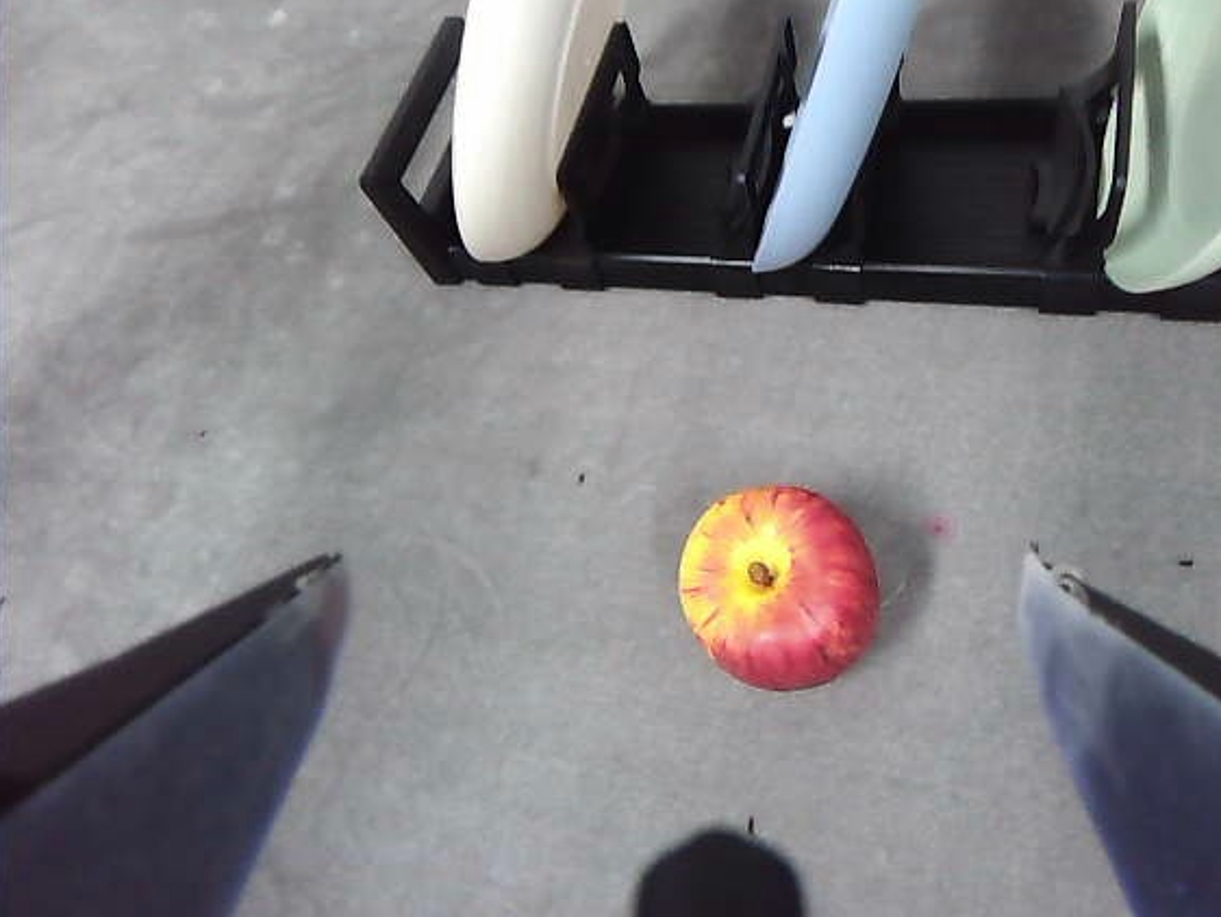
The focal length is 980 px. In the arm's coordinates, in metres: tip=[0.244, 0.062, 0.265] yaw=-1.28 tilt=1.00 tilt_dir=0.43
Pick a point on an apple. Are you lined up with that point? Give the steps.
Apple: pixel (778, 585)
Going straight down, the gripper lands at: (862, 889)
Offset right in the image ≈ -0.016 m
Offset up in the image ≈ 0.084 m
Image right, in the arm's axes = (cos(yaw), sin(yaw)) = (cos(-1.28), sin(-1.28)) = (0.287, -0.958)
Image up, in the arm's axes = (-sin(yaw), cos(yaw)) = (0.958, 0.287)
Move = offset right × image right + offset up × image up = -0.016 × (0.287, -0.958) + 0.084 × (0.958, 0.287) = (0.076, 0.039) m
Target = tip + move = (0.244, 0.062) + (0.076, 0.039) = (0.320, 0.101) m
Distance to move = √(0.076² + 0.039²) = 0.085 m
Lined up (within 0.02 m)? 0.085 ≥ 0.02, so no
